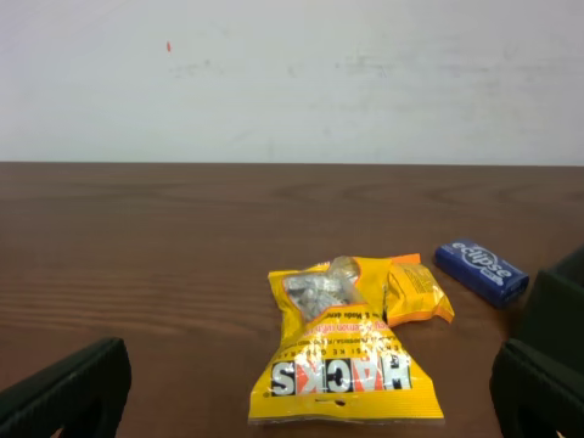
Ranking the blue Dairy Milk bar and the yellow packet located at (343, 375) by depth, the farther comes out as the blue Dairy Milk bar.
